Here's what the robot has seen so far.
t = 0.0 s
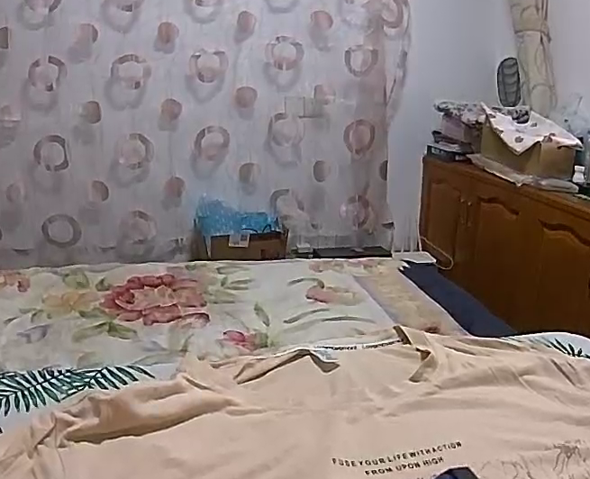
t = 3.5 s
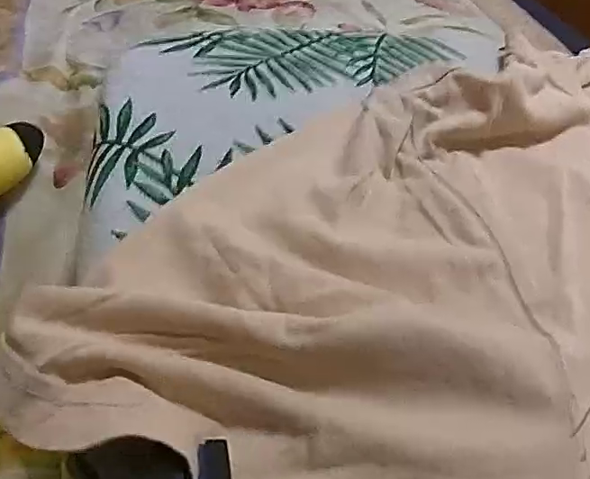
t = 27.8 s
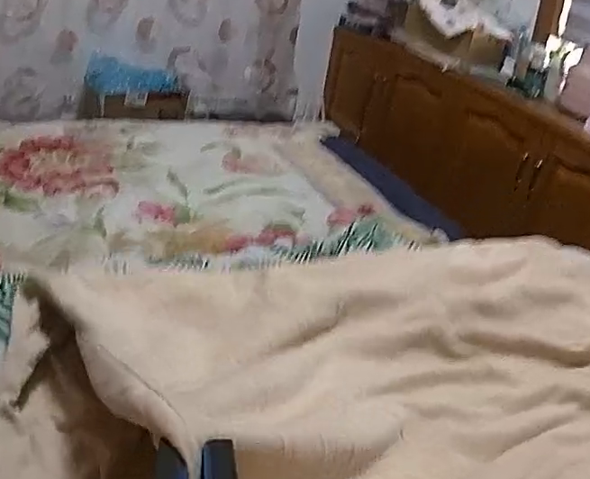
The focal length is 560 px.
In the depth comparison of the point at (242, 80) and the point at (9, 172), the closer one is the point at (9, 172).
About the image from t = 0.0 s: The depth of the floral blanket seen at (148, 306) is 1.24 m.
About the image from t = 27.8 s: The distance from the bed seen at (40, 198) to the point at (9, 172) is 0.14 m.
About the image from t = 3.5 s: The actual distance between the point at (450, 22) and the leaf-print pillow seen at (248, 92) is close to 0.96 m.
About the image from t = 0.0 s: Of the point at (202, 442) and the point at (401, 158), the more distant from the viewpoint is the point at (401, 158).
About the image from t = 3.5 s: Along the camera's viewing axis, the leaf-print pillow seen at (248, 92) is 0.24 m out.
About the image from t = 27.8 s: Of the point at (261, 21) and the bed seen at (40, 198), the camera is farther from the point at (261, 21).
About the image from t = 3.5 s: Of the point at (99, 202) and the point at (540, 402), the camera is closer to the point at (540, 402).
